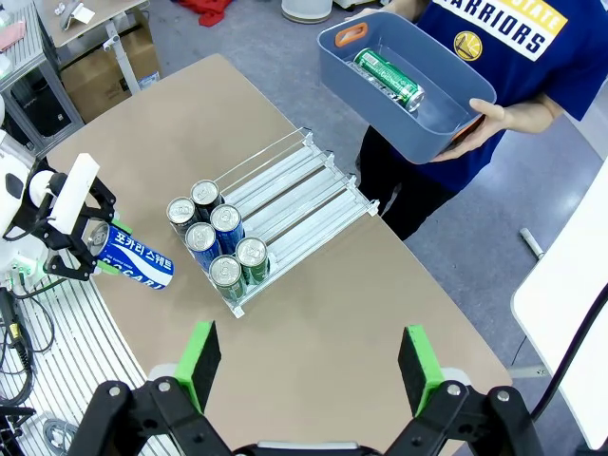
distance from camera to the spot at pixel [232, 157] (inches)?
30.6 in
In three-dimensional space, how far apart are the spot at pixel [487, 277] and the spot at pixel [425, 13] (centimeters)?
155.0 cm
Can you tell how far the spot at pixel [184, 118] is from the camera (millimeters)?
812 mm
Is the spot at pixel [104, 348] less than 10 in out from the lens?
no
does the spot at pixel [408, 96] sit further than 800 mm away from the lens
no
